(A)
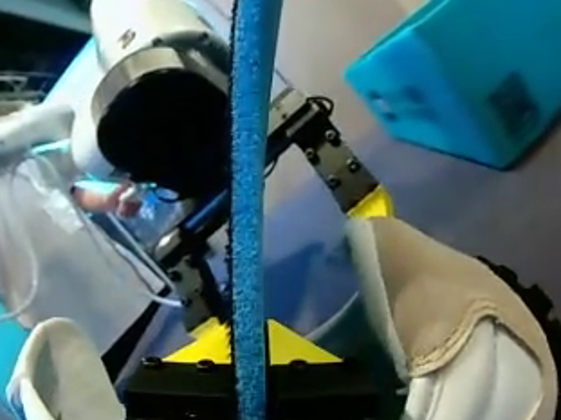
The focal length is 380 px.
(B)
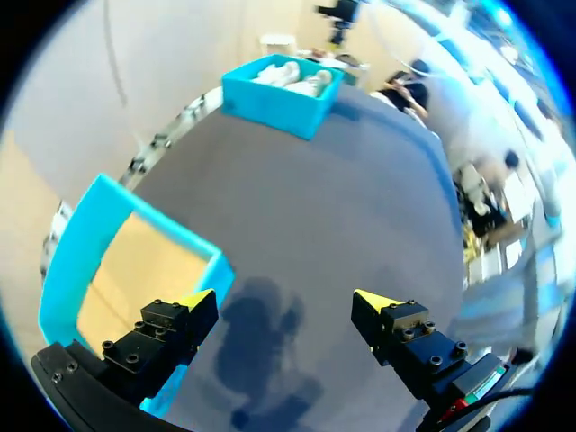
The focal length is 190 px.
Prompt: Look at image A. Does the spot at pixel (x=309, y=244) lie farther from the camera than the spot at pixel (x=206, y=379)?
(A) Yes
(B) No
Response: (A)

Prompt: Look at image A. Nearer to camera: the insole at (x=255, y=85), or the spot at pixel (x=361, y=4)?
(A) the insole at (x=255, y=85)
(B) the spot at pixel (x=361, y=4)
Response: (A)

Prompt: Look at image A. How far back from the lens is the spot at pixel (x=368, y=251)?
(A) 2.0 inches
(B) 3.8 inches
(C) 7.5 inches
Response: (B)

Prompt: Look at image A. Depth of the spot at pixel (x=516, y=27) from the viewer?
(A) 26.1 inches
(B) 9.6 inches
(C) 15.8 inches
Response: (B)

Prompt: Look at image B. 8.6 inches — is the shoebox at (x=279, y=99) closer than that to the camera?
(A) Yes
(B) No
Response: (B)

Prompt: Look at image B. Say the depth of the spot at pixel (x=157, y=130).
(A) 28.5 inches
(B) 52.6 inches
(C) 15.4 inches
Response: (B)

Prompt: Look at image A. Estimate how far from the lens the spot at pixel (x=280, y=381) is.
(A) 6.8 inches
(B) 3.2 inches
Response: (B)

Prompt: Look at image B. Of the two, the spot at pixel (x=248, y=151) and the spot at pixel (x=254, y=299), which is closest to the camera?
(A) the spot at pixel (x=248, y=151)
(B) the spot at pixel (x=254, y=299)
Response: (B)

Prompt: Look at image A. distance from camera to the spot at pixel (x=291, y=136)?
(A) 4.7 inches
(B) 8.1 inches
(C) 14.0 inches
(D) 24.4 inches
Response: (B)

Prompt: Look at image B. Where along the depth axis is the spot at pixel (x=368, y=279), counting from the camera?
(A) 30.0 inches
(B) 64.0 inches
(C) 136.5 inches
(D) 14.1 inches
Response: (D)

